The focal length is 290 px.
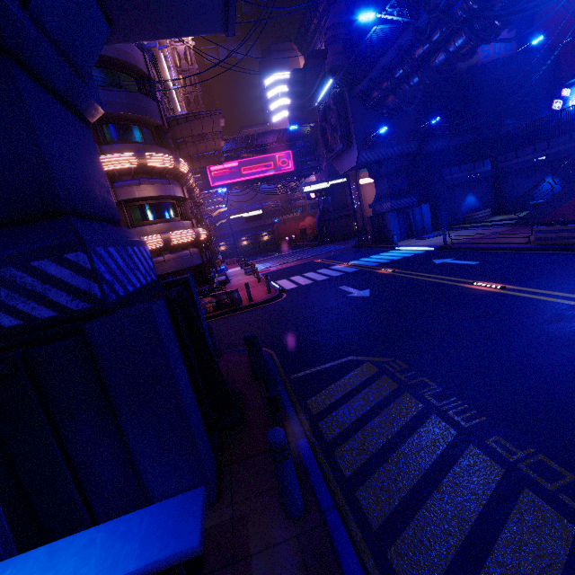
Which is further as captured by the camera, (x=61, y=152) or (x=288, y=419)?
(x=288, y=419)

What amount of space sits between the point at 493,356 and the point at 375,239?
2399cm

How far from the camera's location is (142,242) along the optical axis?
19.5ft

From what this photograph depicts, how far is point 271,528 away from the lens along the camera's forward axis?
3.25 meters

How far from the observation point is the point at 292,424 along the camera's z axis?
4906 mm

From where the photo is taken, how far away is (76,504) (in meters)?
3.42

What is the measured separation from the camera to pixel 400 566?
2801 mm

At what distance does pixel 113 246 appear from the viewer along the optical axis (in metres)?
4.33

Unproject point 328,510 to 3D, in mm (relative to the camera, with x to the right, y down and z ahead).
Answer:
(470, 2565, 3303)

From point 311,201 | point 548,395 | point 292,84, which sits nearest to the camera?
point 548,395

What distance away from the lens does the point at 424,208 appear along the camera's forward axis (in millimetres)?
25641

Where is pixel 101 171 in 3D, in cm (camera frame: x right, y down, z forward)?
(-349, -218, 539)

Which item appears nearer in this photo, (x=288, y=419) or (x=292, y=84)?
(x=288, y=419)

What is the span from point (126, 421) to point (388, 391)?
14.4ft

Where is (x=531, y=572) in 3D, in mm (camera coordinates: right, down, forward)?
(2156, 2521, 2541)

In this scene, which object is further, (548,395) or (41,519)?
(548,395)

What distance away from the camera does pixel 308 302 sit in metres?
13.2

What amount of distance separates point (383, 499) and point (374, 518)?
263mm

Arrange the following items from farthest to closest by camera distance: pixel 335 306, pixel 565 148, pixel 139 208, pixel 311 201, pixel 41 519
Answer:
pixel 311 201 → pixel 565 148 → pixel 139 208 → pixel 335 306 → pixel 41 519

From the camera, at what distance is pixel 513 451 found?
12.1ft

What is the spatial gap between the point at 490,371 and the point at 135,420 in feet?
19.5

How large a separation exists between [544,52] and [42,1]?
38.5m

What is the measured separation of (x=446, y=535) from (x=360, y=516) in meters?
0.88
